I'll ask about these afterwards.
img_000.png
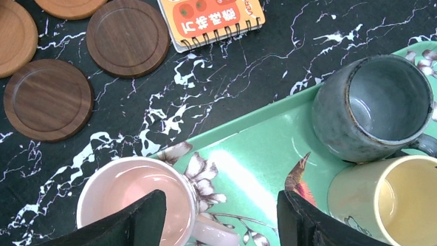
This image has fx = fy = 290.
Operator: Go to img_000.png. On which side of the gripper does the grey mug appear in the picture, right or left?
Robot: Right.
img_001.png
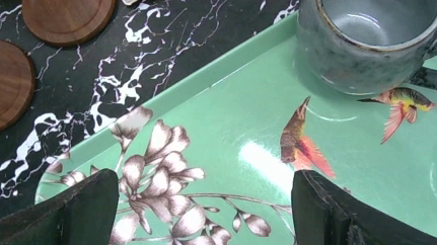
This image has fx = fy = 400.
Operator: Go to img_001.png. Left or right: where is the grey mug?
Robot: Right.
